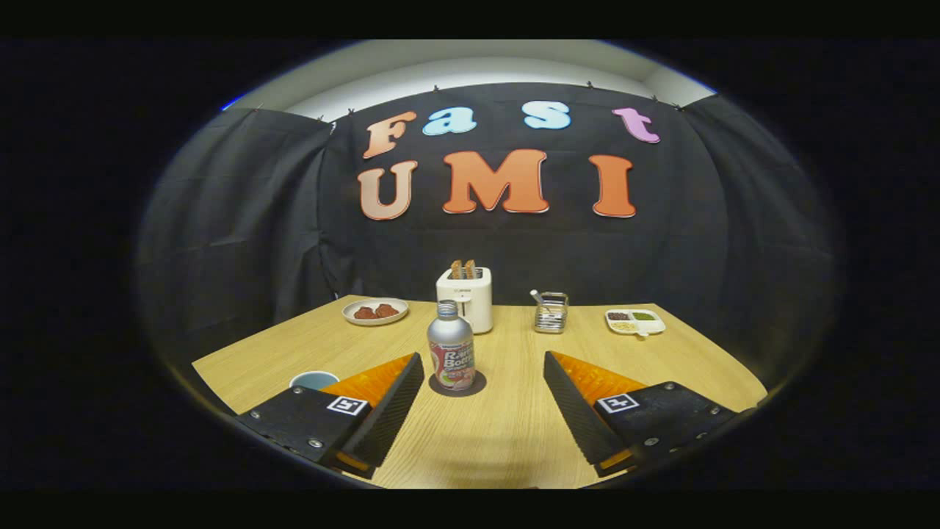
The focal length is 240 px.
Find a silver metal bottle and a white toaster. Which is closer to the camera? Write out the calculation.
Silver metal bottle: pixel (451, 355), depth ≈ 33.0 cm
White toaster: pixel (466, 299), depth ≈ 58.5 cm
Depths: 33.0 < 58.5
Answer: silver metal bottle
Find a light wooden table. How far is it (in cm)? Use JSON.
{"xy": [507, 434], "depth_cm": 24.7}
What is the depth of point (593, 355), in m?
0.448
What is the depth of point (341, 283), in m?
0.997
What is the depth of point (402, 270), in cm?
95.3
